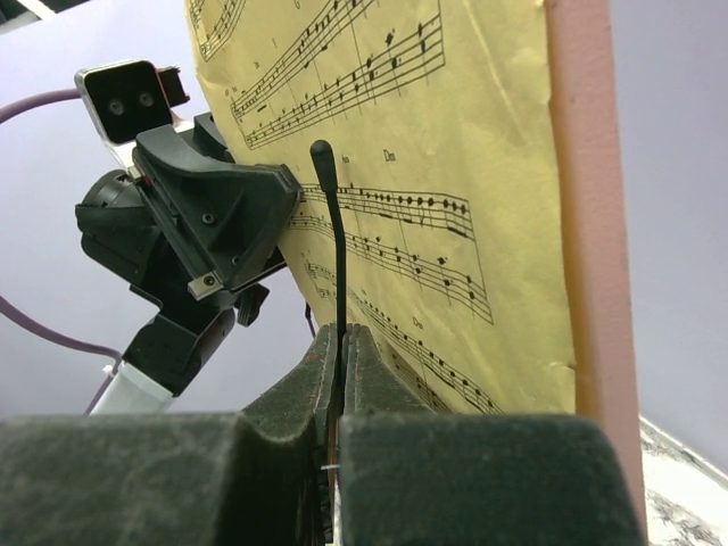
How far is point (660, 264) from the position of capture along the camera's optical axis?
22.96 inches

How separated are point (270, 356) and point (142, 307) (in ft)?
0.795

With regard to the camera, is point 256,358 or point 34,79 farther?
point 256,358

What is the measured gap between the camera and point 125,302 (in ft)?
2.439

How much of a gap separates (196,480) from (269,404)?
0.052m

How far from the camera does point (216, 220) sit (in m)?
0.226

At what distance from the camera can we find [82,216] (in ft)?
1.003

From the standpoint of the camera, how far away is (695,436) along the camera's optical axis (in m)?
0.652

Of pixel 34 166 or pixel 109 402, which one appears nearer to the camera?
pixel 109 402

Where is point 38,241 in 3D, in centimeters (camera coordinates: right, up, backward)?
(-51.7, 5.4, -69.2)

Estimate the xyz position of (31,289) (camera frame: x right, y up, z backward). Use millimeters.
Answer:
(-541, -21, -708)

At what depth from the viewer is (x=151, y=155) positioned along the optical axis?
0.748 ft

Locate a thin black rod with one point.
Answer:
[340,259]

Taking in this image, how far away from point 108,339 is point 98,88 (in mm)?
619

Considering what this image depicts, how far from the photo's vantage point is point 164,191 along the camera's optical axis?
9.23 inches

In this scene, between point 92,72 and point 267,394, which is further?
point 92,72

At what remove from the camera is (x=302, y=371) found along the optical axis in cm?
10.0

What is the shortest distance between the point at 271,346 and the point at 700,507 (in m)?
0.704
